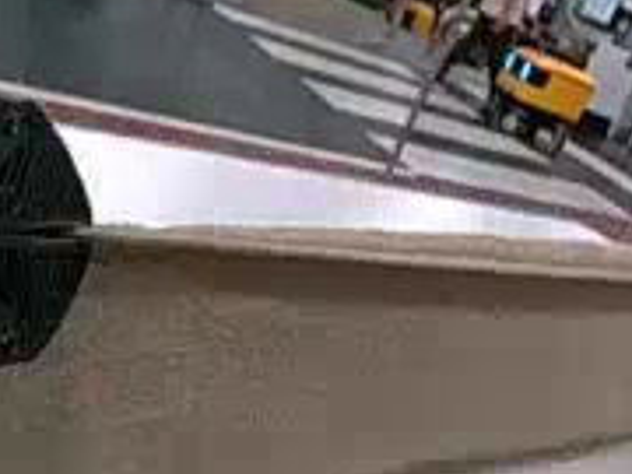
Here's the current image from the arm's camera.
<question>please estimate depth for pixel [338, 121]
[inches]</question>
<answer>186.8 in.</answer>
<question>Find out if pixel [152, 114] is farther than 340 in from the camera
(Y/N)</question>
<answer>N.</answer>
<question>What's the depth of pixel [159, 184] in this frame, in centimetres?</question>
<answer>65.1 cm.</answer>
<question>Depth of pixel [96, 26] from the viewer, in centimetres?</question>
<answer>459.6 cm.</answer>
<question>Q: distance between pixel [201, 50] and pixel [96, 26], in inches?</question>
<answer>27.5 in.</answer>
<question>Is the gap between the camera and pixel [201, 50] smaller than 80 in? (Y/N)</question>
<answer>N.</answer>
